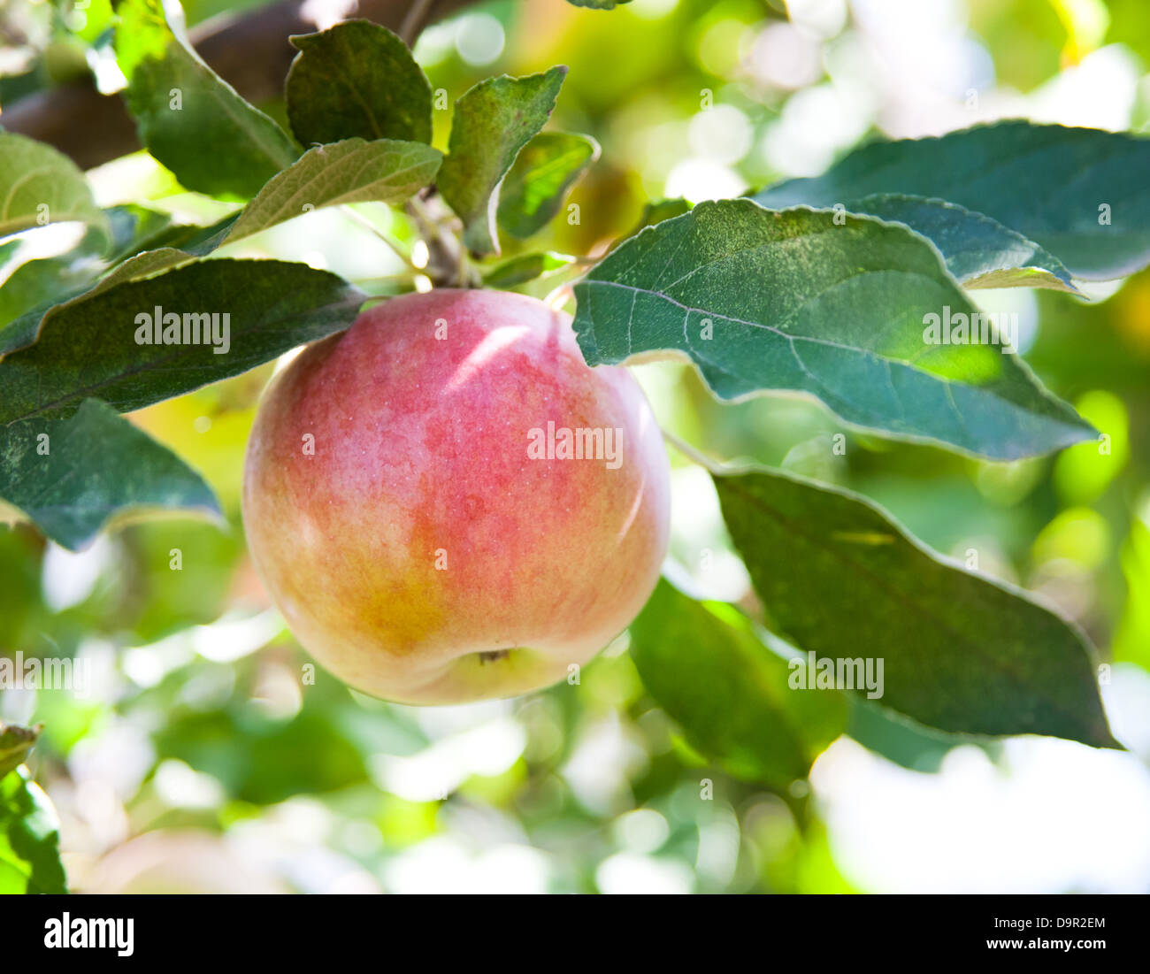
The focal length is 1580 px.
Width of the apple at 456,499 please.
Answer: I'd put it at 78 mm.
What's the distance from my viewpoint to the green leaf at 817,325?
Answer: Its depth is about 254 mm.
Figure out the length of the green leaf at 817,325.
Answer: About 83 mm.
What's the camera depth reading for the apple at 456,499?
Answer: Looks like 287 mm.
